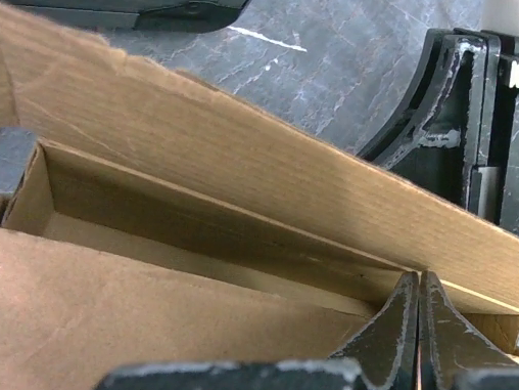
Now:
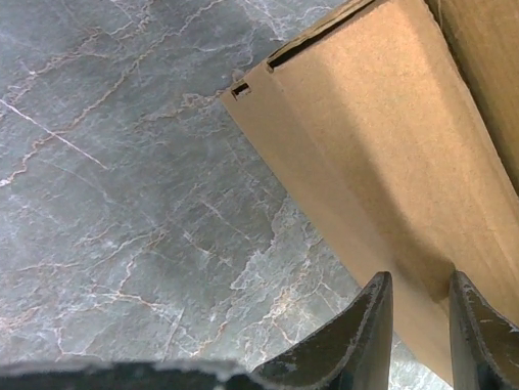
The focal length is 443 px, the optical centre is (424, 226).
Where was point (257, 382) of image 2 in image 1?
on the gripper
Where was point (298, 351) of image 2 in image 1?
on the gripper
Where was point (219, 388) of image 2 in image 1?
on the gripper
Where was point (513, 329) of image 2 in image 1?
on the gripper
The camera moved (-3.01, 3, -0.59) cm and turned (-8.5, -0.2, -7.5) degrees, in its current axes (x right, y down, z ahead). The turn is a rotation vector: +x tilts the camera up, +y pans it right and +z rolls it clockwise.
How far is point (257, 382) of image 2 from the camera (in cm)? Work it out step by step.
Match in image 1: it moves with the camera, so can't triangulate
Estimated depth ≈ 3.9 cm
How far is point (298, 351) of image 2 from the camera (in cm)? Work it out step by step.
Match in image 1: it moves with the camera, so can't triangulate
Estimated depth ≈ 8.3 cm
